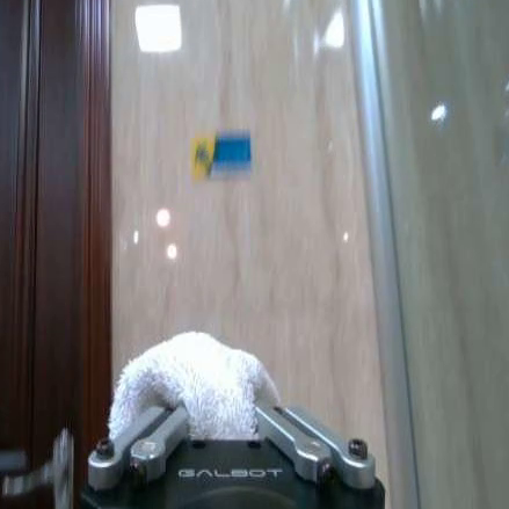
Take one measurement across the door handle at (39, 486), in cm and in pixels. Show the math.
Real size ≈ 13.7 cm
Edges: (2, 485), (72, 487)
Size in the image = √((72 - 2)² + (487 - 485)²) = 70 px
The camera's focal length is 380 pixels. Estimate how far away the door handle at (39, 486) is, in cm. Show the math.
Depth = focal length · real size / size in the image = 380 · 13.7 / 70 = 74.4 cm
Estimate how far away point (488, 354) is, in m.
0.69
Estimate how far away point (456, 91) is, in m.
0.74
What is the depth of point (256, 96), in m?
0.76
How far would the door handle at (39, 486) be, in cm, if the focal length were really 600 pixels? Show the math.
Depth = focal length · real size / size in the image = 600 · 13.7 / 70 = 117.4 cm
